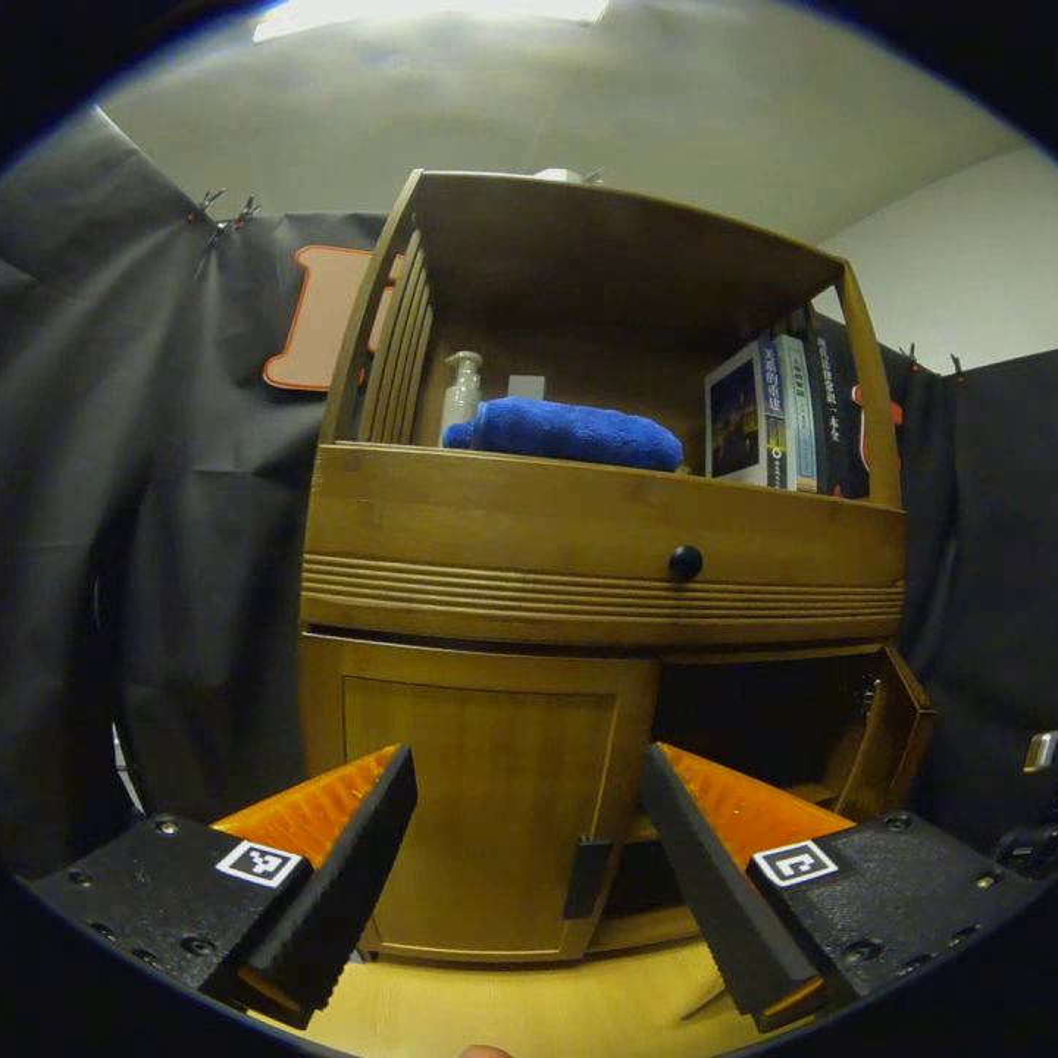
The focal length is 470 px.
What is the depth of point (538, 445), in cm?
35.2
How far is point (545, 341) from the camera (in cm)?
71.1
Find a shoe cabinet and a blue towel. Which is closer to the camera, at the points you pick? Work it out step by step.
Shoe cabinet: at (607, 559), depth: about 31.4 cm
Blue towel: at (570, 432), depth: about 35.3 cm
Comparison: 31.4 < 35.3
Answer: shoe cabinet
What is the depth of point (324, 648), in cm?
29.8
